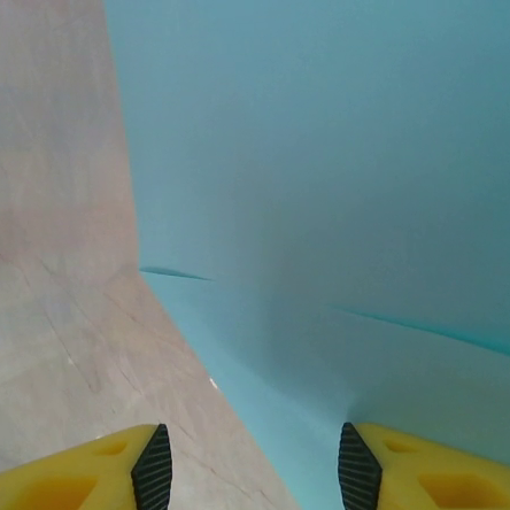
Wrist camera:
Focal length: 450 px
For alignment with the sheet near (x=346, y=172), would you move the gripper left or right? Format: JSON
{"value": "right"}
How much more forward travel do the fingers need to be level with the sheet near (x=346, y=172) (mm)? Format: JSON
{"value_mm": 14}
